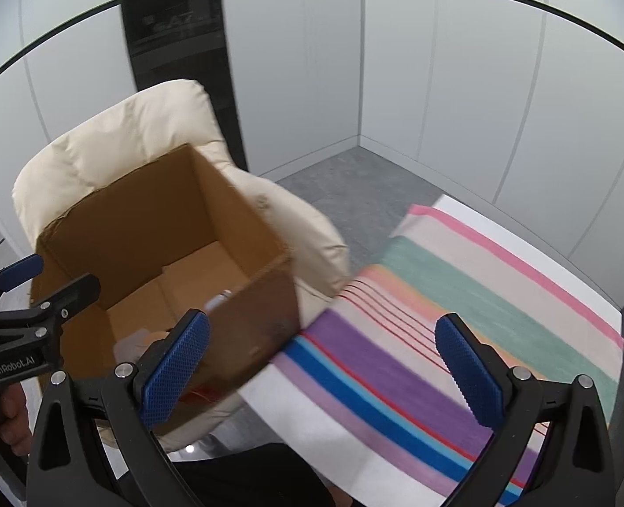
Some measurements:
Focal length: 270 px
(1) Distance of point <344, 72> from the lens?
Solution: Roughly 116.1 cm
(2) Under 10 cm from the camera, point <480, 357>?
Solution: Yep
(3) Estimate depth: point <148, 242>.
Solution: Roughly 40.5 cm
(4) From the camera, how far is point <546, 174>?
Solution: Roughly 74.6 cm
